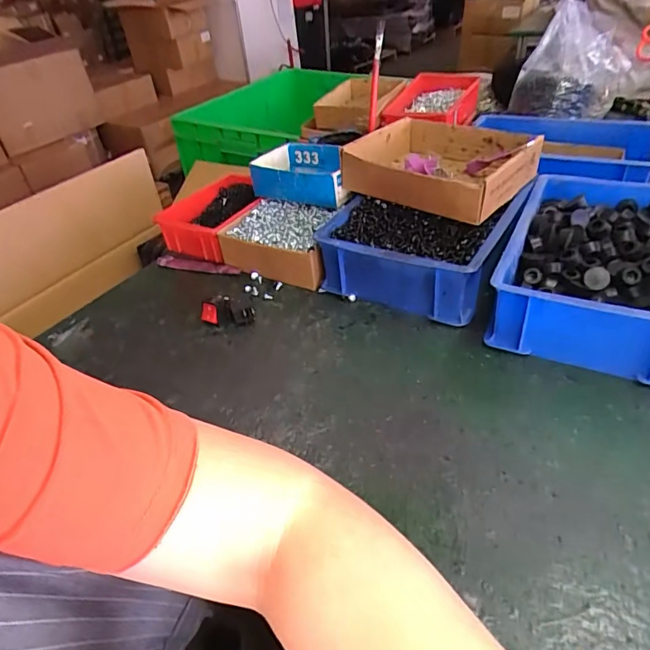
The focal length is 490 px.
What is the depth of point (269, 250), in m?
0.67
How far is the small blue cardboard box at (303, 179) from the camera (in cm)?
74.4
